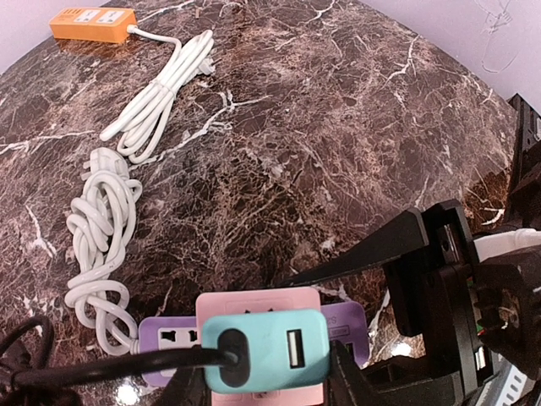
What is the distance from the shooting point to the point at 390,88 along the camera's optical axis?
33.5 cm

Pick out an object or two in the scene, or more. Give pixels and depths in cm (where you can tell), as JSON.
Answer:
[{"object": "stiff black cable", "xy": [101, 364]}, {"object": "purple strip", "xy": [165, 338]}, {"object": "teal plug", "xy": [266, 351], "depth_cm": 8.0}, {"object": "pink socket", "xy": [254, 300], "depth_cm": 12.9}, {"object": "worktop", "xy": [338, 127], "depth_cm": 29.5}, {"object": "coiled white cord", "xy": [101, 227]}]

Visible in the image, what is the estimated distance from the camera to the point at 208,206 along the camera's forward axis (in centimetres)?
24.4

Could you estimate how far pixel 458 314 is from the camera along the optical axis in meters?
0.105

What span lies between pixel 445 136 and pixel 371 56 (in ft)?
0.511

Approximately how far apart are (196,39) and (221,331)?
1.018ft

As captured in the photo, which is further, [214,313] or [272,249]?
[272,249]

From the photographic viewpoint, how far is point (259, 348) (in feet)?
0.263

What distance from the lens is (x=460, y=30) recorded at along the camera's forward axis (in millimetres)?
408

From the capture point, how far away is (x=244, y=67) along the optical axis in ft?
1.053

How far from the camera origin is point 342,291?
225 millimetres

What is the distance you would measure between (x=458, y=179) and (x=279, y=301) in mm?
280

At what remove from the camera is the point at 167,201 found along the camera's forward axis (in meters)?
0.243

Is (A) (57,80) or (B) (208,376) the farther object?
(A) (57,80)

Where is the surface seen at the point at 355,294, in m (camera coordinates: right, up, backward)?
(0.076, -0.075, -0.224)

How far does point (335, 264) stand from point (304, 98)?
0.227 meters

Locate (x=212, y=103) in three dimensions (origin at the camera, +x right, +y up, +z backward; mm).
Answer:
(-54, 106, -292)

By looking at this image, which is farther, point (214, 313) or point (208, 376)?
point (214, 313)
